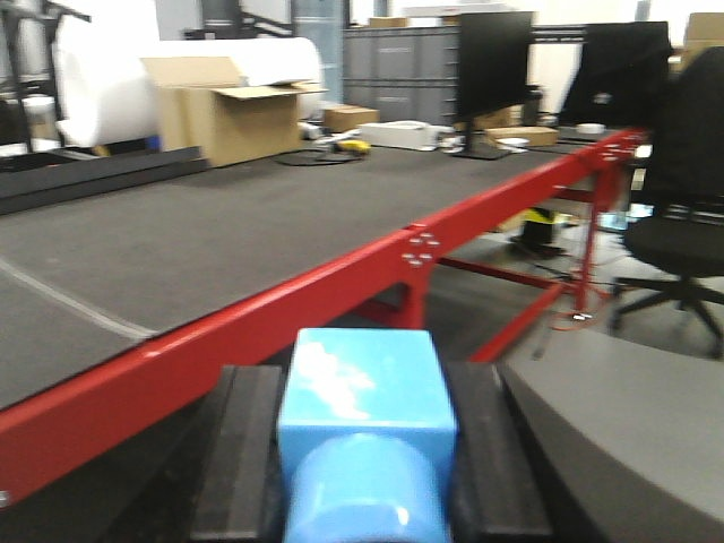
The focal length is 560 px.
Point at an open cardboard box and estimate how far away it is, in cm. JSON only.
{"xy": [227, 113], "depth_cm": 172.0}
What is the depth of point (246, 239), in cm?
114.0
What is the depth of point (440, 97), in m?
2.302
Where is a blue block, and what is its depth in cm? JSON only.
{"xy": [364, 401], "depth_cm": 9.9}
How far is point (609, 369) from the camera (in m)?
1.997
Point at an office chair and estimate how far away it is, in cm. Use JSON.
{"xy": [690, 170], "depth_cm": 228.4}
